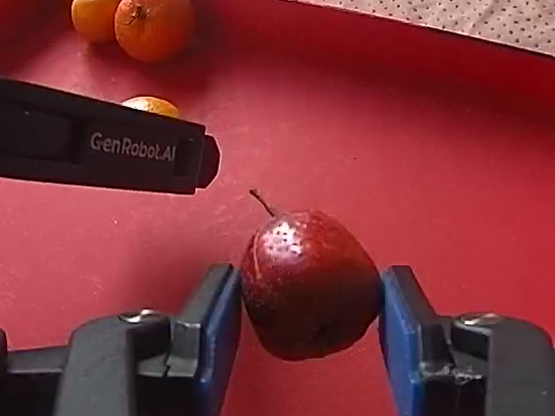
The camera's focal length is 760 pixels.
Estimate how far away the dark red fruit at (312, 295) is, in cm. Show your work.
Physical size ≈ 2.7 cm
Edges: (304, 212), (318, 356)
Size in the image = sqrt((318 - 304)^2 + (356 - 212)^2) = 145 px
Distance from the camera = focal length * physical size / size in the image = 760 * 2.7 / 145 = 14.2 cm
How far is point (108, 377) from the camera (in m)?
0.080
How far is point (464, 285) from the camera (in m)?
0.258
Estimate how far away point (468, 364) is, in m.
0.098
